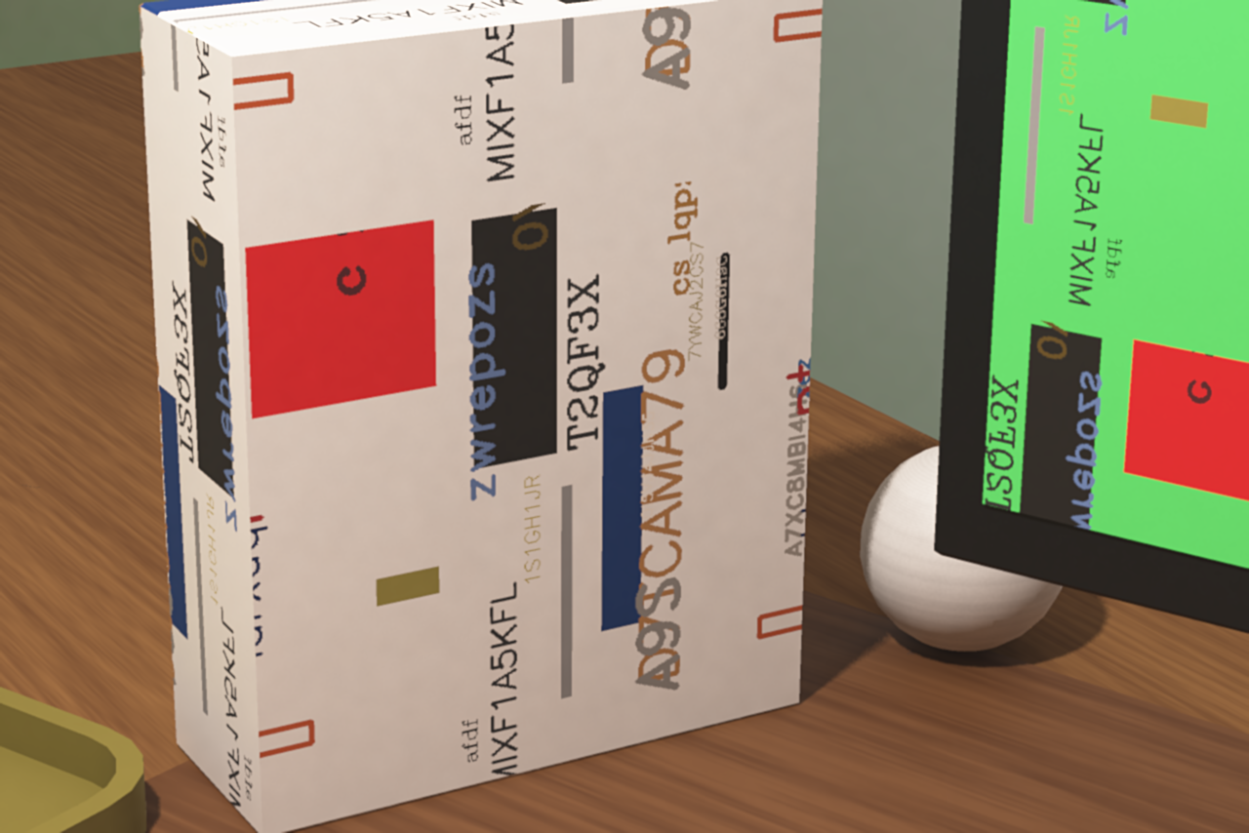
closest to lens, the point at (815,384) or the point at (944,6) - the point at (815,384)
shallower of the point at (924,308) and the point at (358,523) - the point at (358,523)
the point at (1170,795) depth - 28.1 inches
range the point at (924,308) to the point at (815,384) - 13.7 inches
